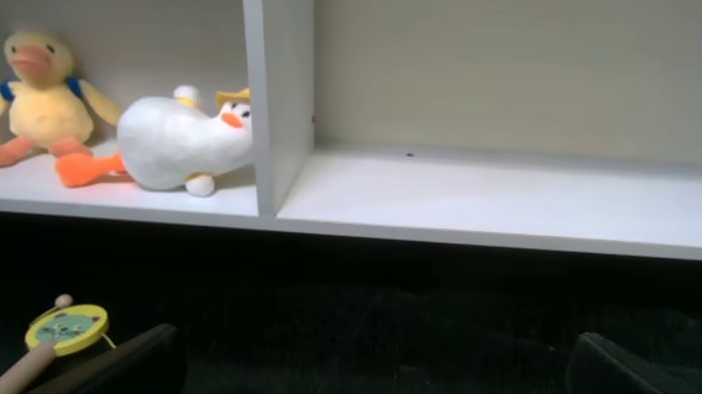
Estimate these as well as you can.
<question>Along the approach vector, what's the offset from the TCP to the yellow plush duck at column 51, row 121?</question>
<answer>~294 millimeters</answer>
<question>Estimate how far the yellow plush duck at column 51, row 121 sits to the left or right of the gripper tips.</question>
<answer>313 millimeters left</answer>
